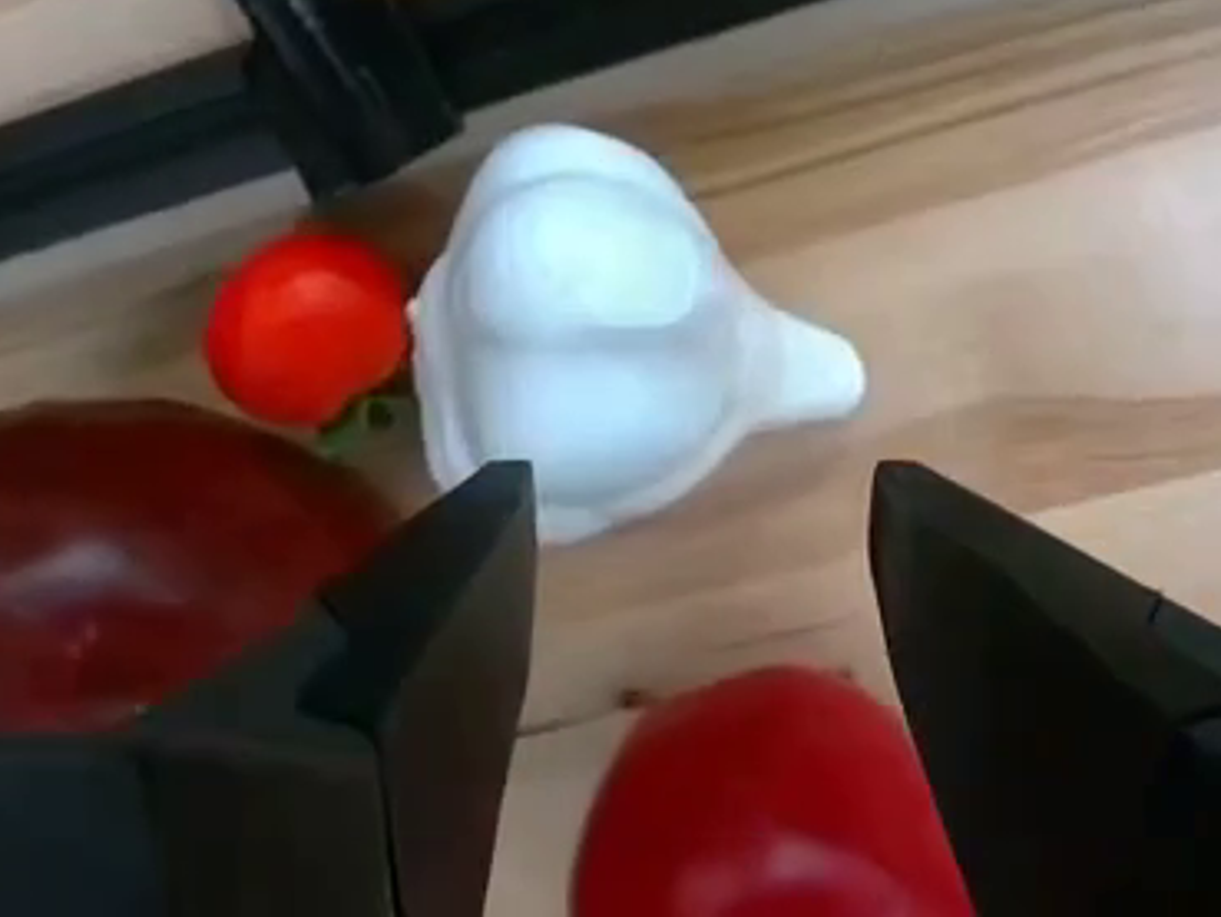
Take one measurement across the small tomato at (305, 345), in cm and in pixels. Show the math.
Physical span ≈ 3.1 cm
Endpoints: (283, 424), (339, 233)
Span in the image = √((339 - 283)² + (424 - 233)²) = 199 px
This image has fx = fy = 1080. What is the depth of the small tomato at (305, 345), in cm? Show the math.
Distance from the camera = focal length · physical span / span in the image = 1080 · 3.1 / 199 = 16.8 cm
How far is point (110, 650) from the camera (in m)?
0.137
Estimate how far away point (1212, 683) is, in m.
0.062
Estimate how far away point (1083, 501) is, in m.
0.187
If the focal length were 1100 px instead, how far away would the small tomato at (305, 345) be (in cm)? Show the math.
Distance from the camera = focal length · physical span / span in the image = 1100 · 3.1 / 199 = 17.1 cm
